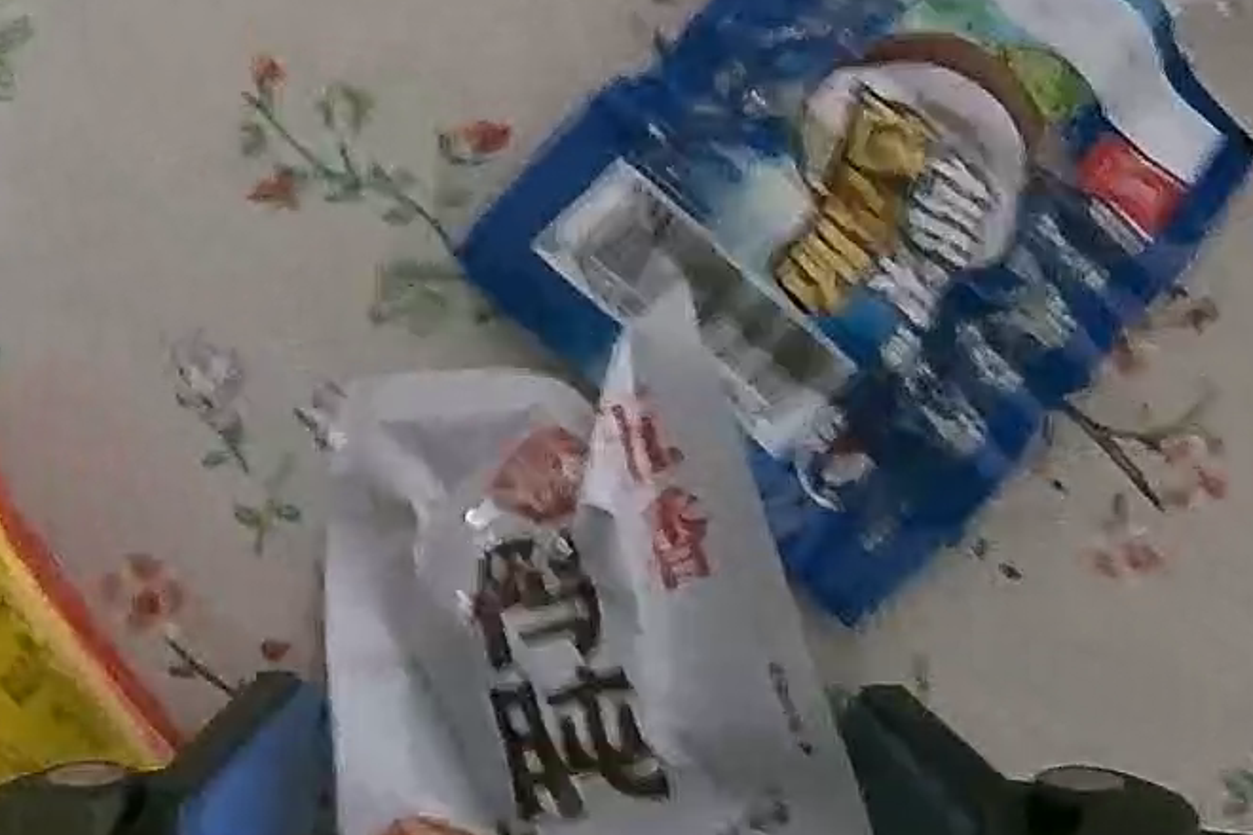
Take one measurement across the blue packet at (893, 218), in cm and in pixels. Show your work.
Physical size ≈ 6.7 cm
Edge pixels: (694, 17), (1069, 396)
Size in the image = √((1069 - 694)² + (396 - 17)²) = 533 px
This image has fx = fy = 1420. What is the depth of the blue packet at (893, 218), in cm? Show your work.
Distance = focal length · physical size / size in the image = 1420 · 6.7 / 533 = 17.8 cm
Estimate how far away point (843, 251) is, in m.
0.17
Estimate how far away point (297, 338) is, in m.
0.18
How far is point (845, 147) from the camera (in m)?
0.17
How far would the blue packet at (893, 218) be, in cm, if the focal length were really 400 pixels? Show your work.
Distance = focal length · physical size / size in the image = 400 · 6.7 / 533 = 5.0 cm
